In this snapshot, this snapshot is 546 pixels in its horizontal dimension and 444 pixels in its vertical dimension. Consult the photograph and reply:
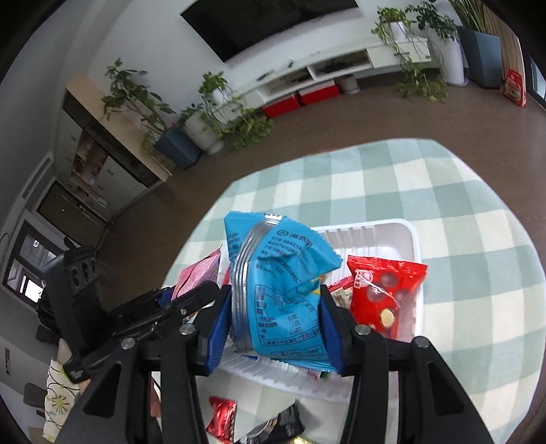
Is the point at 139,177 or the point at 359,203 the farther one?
the point at 139,177

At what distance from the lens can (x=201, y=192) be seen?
173.9cm

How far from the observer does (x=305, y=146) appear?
50.16 inches

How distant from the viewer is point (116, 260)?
2392 mm

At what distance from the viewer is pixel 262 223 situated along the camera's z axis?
11.7 cm

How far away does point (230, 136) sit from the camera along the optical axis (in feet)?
6.251

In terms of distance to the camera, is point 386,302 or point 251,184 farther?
point 251,184

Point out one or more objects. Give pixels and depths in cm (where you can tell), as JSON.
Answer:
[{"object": "red bag", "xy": [382, 293], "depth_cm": 15.0}, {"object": "dark pack", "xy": [280, 427]}, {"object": "small red wrapper", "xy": [221, 420]}, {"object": "blue bag", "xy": [276, 290], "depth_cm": 10.4}]

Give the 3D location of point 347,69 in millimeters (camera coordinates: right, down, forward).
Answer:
(565, -1277, 1150)

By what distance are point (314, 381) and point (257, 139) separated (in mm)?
1813

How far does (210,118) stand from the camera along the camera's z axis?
1694mm

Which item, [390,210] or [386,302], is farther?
[390,210]

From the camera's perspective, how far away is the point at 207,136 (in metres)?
1.873

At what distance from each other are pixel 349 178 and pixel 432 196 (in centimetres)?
13.3

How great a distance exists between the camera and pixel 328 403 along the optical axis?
0.533 ft

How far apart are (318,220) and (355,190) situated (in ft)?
0.241

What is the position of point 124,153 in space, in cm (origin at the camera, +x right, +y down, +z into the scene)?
(-210.3, -116.5, 222.8)

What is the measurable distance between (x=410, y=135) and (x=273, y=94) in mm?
1202
